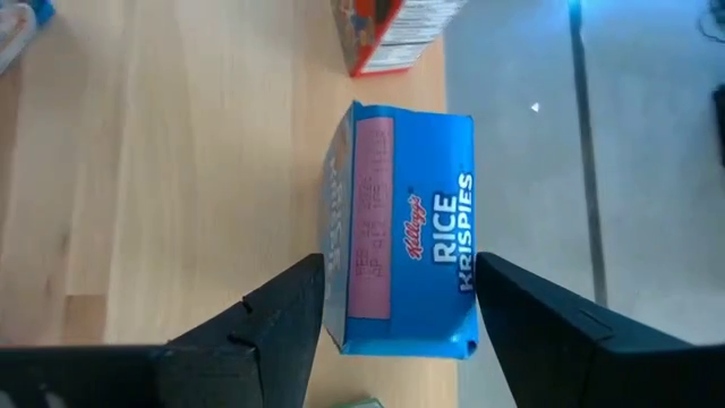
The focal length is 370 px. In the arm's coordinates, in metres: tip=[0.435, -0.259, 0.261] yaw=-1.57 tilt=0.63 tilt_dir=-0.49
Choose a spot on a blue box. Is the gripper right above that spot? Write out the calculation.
Blue box: pixel (399, 204)
Where the gripper would land: (405, 266)
Offset right in the picture ≈ -0.006 m
Offset up in the picture ≈ 0.017 m
Picture right, in the arm's axes = (cos(yaw), sin(yaw)) = (cos(-1.57), sin(-1.57)) = (0.001, -1.000)
Picture up, in the arm's axes = (-sin(yaw), cos(yaw)) = (1.000, 0.001)
Move = offset right * picture right + offset up * picture up = -0.006 * (0.001, -1.000) + 0.017 * (1.000, 0.001) = (0.017, 0.006) m
New position = tip + move = (0.435, -0.259) + (0.017, 0.006) = (0.452, -0.253) m
Length of the move = sqrt(0.017^2 + 0.006^2) = 0.018 m
Lined up (within 0.02 m)? 0.018 < 0.02, so yes
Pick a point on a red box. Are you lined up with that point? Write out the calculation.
Red box: pixel (389, 28)
Where the gripper would land: (405, 266)
Offset right in the picture ≈ 0.017 m (measured in the arm's xy plane; from this camera angle, the point appears left of the landing spot)
Offset up in the picture ≈ 0.120 m
Picture right, in the arm's axes = (cos(yaw), sin(yaw)) = (cos(-1.57), sin(-1.57)) = (0.001, -1.000)
Picture up, in the arm's axes = (-sin(yaw), cos(yaw)) = (1.000, 0.001)
Move = offset right * picture right + offset up * picture up = 0.017 * (0.001, -1.000) + 0.120 * (1.000, 0.001) = (0.120, -0.017) m
New position = tip + move = (0.435, -0.259) + (0.120, -0.017) = (0.555, -0.276) m
Length of the move = sqrt(0.120^2 + (-0.017)^2) = 0.121 m
Lined up (within 0.02 m)? 0.121 >= 0.02, so no
